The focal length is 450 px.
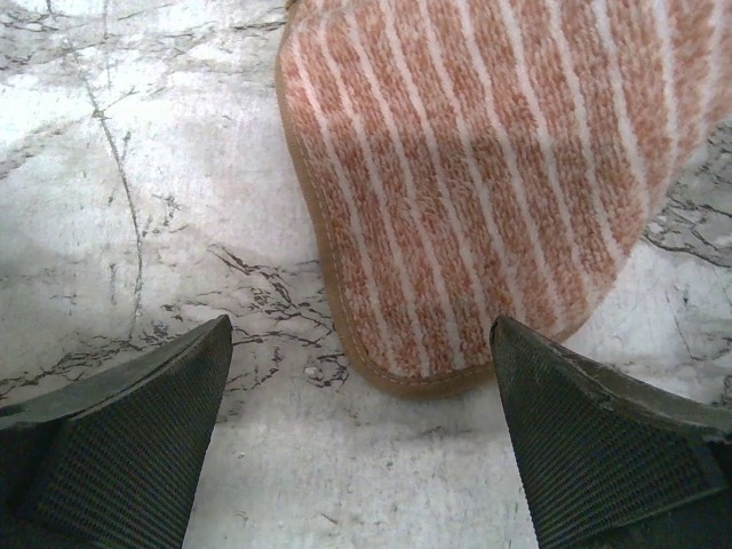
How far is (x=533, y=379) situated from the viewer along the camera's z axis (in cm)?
11.3

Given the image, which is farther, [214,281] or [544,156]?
[214,281]

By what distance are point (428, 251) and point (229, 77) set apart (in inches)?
4.83

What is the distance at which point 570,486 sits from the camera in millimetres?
93

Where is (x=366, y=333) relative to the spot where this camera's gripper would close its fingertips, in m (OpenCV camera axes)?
(0.005, 0.004, 0.024)

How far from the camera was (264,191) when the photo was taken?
0.192 meters

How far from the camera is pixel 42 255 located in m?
0.183

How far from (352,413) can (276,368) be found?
3.4 cm

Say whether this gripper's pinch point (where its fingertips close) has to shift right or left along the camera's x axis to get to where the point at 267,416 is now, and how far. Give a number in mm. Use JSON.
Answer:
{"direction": "left", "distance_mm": 33}

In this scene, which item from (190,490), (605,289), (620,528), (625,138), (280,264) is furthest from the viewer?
(280,264)

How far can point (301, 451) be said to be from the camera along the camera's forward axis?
16.8 centimetres

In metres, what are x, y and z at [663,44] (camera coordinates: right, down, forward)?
(0.081, -0.064, 0.122)

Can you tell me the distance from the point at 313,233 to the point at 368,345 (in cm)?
5.2

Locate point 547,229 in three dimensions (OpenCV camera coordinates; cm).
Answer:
(6.5, -1.7, 16.2)

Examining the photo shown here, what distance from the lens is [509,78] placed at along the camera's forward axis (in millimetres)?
145

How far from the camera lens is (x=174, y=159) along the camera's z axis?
194 mm

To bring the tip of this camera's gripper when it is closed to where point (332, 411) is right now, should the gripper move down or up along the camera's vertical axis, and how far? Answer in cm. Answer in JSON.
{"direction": "down", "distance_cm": 3.3}

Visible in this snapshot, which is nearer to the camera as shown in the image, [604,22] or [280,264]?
[604,22]

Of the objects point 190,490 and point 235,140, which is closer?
point 190,490

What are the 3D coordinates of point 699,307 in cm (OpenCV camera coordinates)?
(13.6, 1.2, 18.3)

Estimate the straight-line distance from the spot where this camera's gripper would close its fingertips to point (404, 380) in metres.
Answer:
0.036

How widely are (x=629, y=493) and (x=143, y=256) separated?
181mm

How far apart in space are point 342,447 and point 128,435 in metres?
0.097

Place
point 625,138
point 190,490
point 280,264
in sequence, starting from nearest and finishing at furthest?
point 190,490 < point 625,138 < point 280,264

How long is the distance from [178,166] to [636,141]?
174 mm

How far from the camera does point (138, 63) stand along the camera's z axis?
0.205 meters

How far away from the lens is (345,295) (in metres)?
0.175
